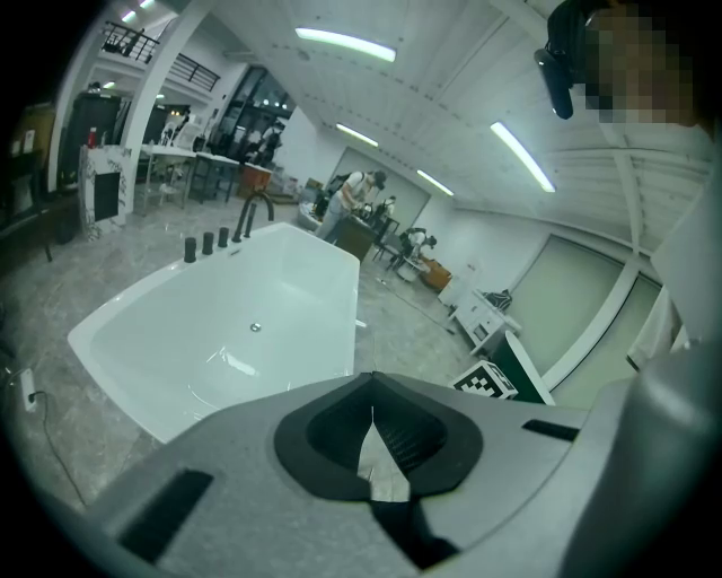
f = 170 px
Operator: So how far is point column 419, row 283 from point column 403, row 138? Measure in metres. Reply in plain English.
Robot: Measured in 3D, the distance from point column 419, row 283 to point column 403, row 138 is 3.569 m.
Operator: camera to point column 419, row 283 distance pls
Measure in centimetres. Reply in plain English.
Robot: In this image, the depth of point column 419, row 283 is roughly 422.8 cm.
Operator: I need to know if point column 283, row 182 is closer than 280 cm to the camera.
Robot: no
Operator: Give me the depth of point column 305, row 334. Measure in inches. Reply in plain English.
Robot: The range from the camera to point column 305, row 334 is 42.6 in.
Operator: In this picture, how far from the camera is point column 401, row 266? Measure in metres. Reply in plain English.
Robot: Relative to the camera, point column 401, row 266 sits at a depth of 3.965 m.
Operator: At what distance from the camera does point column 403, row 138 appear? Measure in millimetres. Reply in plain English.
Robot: Point column 403, row 138 sits 3153 mm from the camera.
